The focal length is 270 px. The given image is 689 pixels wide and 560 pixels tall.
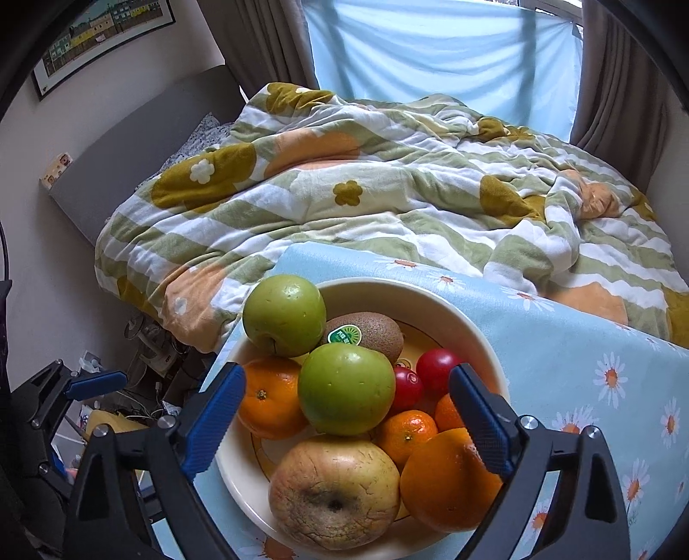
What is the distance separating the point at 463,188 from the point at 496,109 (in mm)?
877

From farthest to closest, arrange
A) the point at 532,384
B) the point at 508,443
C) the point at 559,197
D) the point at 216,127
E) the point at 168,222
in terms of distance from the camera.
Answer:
the point at 216,127, the point at 168,222, the point at 559,197, the point at 532,384, the point at 508,443

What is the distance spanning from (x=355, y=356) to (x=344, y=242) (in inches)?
17.08

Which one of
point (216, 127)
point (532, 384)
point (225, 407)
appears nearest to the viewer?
point (225, 407)

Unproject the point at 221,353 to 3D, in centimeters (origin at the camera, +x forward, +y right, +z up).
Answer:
(22.3, -11.4, -5.5)

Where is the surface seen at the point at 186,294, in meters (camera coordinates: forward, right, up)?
(0.534, -0.366, 0.000)

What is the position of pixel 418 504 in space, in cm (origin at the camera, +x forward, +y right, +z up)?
(9.1, 3.4, -9.7)

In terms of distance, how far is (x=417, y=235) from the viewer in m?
0.477

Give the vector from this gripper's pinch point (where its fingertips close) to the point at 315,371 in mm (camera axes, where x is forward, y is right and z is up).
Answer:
(-2, -16, -2)

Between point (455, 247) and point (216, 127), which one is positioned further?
point (216, 127)

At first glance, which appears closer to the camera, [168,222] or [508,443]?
[508,443]

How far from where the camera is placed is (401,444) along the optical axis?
0.132 m

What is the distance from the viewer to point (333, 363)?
5.01 inches

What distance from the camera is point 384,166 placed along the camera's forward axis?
0.560m

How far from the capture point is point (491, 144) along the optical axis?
68.0cm

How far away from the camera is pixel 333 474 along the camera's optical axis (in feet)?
0.333

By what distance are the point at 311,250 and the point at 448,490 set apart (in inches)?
9.87

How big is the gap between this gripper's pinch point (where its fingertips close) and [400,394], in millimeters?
46

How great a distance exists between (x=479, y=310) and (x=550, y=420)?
11.5 centimetres

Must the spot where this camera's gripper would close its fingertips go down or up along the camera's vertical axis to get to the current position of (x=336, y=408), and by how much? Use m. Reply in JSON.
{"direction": "down", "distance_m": 0.018}

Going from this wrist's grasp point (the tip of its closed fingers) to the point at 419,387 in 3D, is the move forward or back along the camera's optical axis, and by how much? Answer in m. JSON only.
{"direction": "forward", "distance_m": 0.023}

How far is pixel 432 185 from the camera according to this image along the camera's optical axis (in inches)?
20.89

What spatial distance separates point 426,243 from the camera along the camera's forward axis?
1.466 feet

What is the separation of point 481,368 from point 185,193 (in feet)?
2.595

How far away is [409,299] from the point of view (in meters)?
0.188

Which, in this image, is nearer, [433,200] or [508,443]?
[508,443]

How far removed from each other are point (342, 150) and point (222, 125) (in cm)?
73.8
